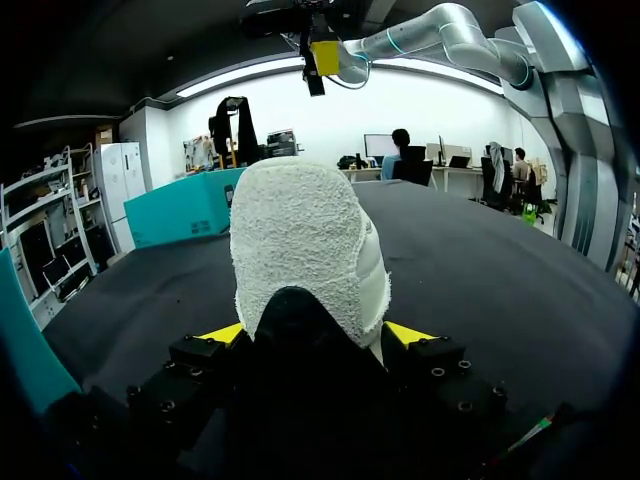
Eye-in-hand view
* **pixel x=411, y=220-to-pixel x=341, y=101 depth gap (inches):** 90
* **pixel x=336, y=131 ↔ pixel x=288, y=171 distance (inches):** 127
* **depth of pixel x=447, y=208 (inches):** 16
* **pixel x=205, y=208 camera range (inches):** 16
